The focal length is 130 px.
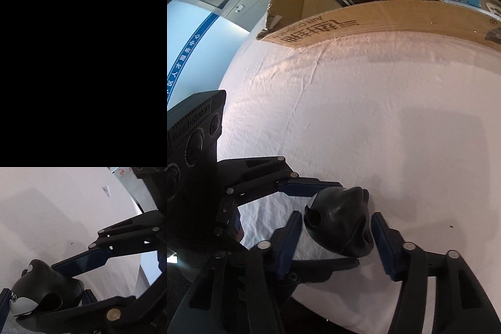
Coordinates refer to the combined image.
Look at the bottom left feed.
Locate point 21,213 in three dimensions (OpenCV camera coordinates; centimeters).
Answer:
(-7.6, -4.8, 15.3)

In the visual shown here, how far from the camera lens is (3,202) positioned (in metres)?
0.138

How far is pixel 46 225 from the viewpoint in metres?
0.174

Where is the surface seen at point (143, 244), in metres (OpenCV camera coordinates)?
(0.051, -0.005, 0.106)

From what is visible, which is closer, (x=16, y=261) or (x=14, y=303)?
(x=14, y=303)

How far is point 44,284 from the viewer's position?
0.082 m

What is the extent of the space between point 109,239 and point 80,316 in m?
0.074

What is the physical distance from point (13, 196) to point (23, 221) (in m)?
0.042

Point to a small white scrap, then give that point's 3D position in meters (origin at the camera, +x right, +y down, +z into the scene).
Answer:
(106, 191), at (0.081, -0.180, 0.386)

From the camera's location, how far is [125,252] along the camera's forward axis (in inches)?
4.53

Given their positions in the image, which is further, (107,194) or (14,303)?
(107,194)

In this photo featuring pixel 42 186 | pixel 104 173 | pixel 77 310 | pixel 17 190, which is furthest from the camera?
pixel 104 173

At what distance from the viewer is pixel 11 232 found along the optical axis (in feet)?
0.440

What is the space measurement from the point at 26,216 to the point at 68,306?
0.123 m

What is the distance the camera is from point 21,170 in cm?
18.1

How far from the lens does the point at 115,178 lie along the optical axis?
0.572 m

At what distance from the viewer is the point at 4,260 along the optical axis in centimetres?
11.9

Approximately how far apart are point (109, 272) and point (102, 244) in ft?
0.442
